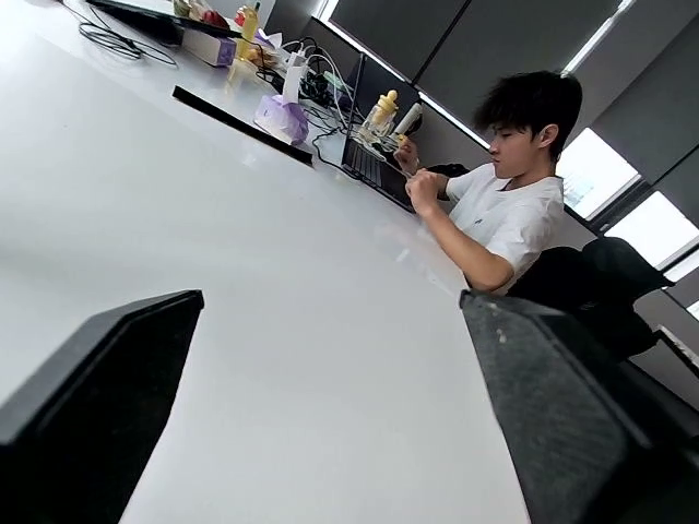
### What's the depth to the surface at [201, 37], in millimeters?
637 millimeters.

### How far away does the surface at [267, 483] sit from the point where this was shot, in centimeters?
18.3 centimeters.

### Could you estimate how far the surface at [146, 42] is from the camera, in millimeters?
557 millimeters.

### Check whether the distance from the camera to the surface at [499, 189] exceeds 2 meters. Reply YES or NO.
NO.

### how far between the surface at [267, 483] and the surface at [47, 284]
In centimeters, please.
17.7 centimeters.

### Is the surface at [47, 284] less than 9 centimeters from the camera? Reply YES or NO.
NO.

